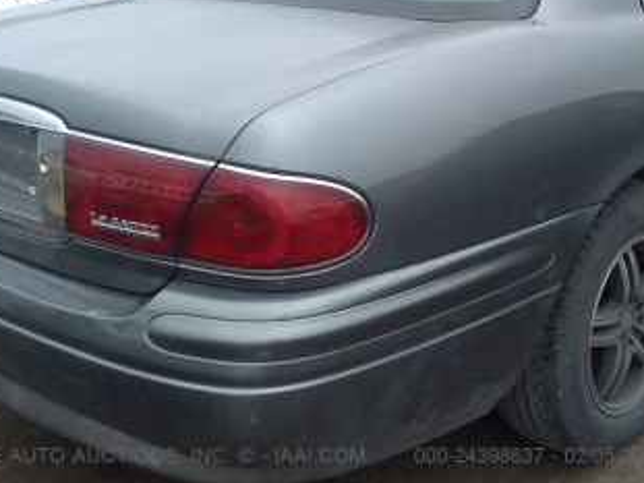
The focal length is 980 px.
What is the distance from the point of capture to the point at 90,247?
189cm

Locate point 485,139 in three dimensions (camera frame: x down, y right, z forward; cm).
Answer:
(-20, 32, 187)

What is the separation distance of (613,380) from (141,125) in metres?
1.41

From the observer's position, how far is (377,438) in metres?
1.87

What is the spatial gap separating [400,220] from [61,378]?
0.73 m

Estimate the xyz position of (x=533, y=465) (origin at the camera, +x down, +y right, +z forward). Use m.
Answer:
(0.57, 0.54, 2.50)

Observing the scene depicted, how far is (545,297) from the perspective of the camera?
2.07 metres

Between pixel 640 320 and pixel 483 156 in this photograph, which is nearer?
pixel 483 156

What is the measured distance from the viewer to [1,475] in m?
2.59

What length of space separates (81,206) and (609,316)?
131cm

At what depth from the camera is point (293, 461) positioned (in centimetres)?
180

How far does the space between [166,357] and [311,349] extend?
0.26 m

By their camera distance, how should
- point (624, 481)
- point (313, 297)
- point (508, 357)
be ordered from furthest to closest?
1. point (624, 481)
2. point (508, 357)
3. point (313, 297)

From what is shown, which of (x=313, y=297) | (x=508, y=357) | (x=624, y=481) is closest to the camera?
(x=313, y=297)

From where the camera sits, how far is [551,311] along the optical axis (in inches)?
84.9

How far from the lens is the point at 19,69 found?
2.04m

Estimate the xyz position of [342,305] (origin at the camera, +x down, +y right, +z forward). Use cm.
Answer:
(11, 4, 172)

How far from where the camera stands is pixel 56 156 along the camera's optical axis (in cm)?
189

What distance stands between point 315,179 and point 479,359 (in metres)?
0.56

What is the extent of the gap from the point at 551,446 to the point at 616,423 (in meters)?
0.20

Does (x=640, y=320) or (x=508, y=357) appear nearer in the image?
(x=508, y=357)

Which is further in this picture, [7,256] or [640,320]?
[640,320]

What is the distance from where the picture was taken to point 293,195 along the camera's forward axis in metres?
1.67
